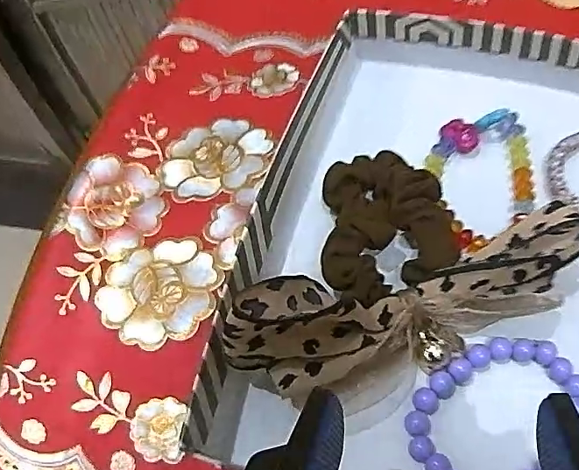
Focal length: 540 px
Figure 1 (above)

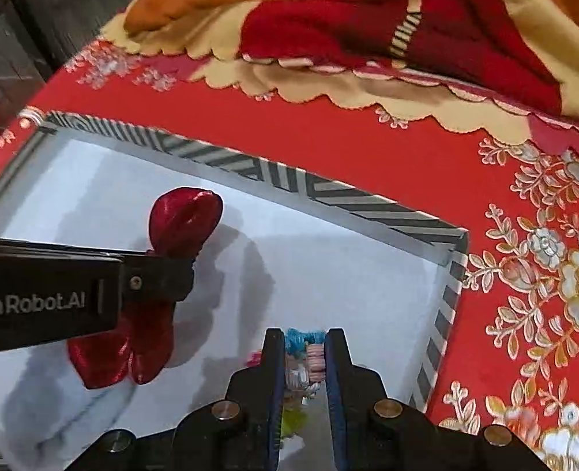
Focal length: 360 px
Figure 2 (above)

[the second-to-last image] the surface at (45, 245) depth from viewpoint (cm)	26.6
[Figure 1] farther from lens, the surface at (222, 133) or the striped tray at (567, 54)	surface at (222, 133)
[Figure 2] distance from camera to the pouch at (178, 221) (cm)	15.1
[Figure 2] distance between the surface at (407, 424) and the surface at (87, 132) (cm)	29.3
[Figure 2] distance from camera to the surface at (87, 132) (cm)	24.9
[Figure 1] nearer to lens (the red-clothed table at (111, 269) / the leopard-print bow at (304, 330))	leopard-print bow
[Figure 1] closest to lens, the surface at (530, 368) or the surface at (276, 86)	surface at (530, 368)
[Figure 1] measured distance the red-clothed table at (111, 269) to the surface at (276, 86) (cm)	13.6
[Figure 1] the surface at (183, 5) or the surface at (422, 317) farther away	surface at (183, 5)
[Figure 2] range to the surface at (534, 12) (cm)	19.0
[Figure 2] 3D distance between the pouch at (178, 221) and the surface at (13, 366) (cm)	16.8
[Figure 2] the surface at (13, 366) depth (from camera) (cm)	17.5
